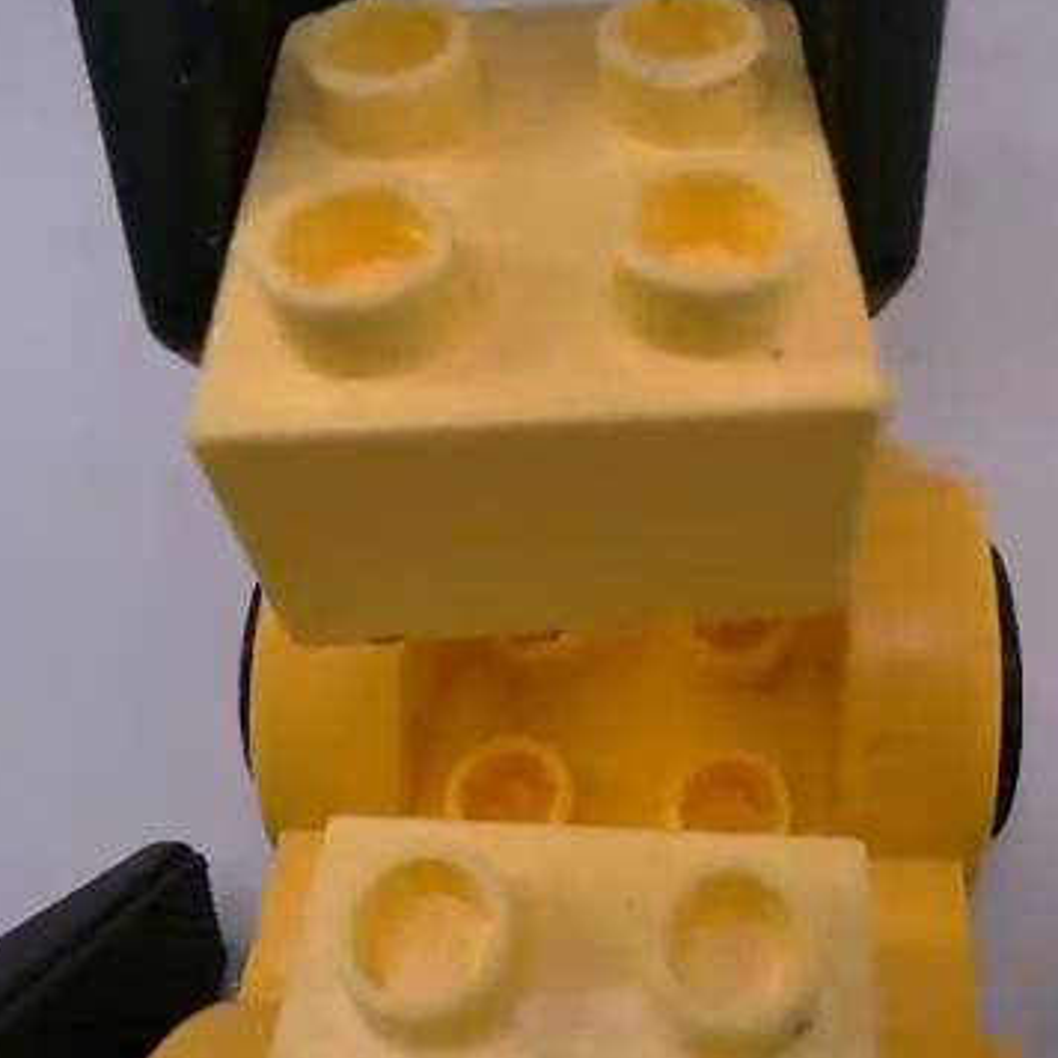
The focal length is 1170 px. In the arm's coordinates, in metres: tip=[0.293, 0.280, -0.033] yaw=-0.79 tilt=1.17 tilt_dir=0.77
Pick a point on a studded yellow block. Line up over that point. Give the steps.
Studded yellow block: at (542, 372)
Where the gripper would land: (701, 904)
Offset right in the image ~ -0.008 m
Offset up in the image ~ 0.005 m
Image right, in the arm's axes = (cos(yaw), sin(yaw)) = (cos(-0.79), sin(-0.79)) = (0.704, -0.710)
Image up, in the arm's axes = (-sin(yaw), cos(yaw)) = (0.710, 0.704)
Move = offset right * image right + offset up * image up = -0.008 * (0.704, -0.710) + 0.005 * (0.710, 0.704) = (-0.002, 0.009) m
New position = tip + move = (0.293, 0.280) + (-0.002, 0.009) = (0.291, 0.289) m
Distance to move = sqrt((-0.002)**2 + 0.009**2) = 0.009 m
Lined up before moving (within 0.02 m)? 0.009 < 0.02, so yes
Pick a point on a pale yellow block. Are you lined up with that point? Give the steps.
Pale yellow block: at (527, 1000)
Where the gripper would land: (701, 904)
Offset right in the image ~ -0.009 m
Offset up in the image ~ -0.016 m
Image right, in the arm's axes = (cos(yaw), sin(yaw)) = (cos(-0.79), sin(-0.79)) = (0.704, -0.710)
Image up, in the arm's axes = (-sin(yaw), cos(yaw)) = (0.710, 0.704)
Move = offset right * image right + offset up * image up = -0.009 * (0.704, -0.710) + (-0.016) * (0.710, 0.704) = (-0.018, -0.005) m
New position = tip + move = (0.293, 0.280) + (-0.018, -0.005) = (0.275, 0.275) m
Distance to move = sqrt((-0.018)**2 + (-0.005)**2) = 0.019 m
Lined up (within 0.02 m)? 0.019 < 0.02, so yes
